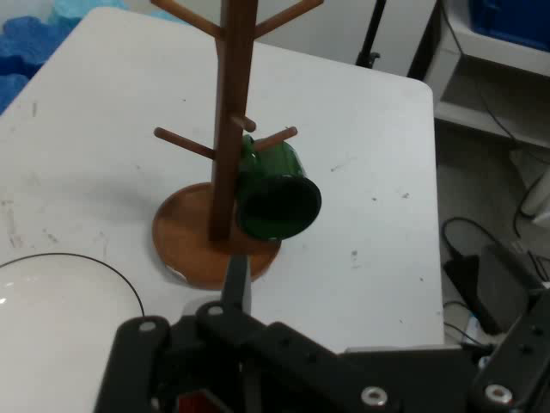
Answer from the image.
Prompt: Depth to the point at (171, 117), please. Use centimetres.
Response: The point at (171, 117) sits about 73.2 centimetres away.

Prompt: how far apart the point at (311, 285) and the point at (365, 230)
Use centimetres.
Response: Roughly 11.5 centimetres in a straight line.

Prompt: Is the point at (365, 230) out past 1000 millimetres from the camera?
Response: No

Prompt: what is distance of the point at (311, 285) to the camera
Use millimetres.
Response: It's about 589 millimetres away.

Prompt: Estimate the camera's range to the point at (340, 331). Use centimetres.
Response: 55.7 centimetres or so.

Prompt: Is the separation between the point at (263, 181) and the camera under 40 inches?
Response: Yes

